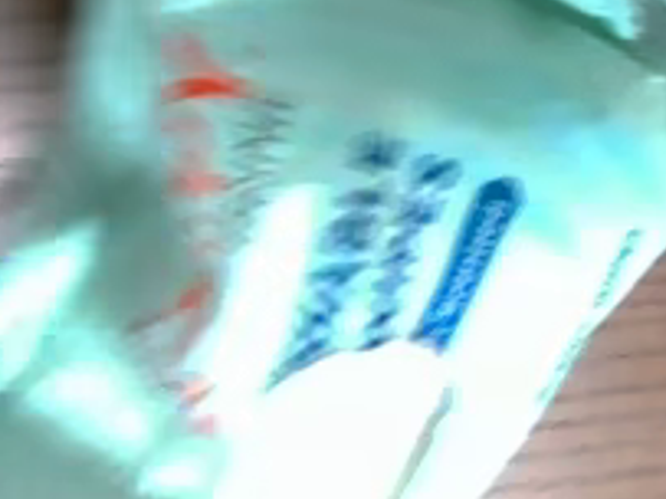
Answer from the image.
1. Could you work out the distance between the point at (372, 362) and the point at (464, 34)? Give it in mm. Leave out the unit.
34
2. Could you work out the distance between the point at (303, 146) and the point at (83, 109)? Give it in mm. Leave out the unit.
32
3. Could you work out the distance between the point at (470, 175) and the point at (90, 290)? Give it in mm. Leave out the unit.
46
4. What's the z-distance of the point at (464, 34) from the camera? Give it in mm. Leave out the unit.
101
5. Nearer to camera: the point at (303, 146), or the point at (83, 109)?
point at (303, 146)
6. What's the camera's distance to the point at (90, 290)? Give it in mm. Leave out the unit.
123
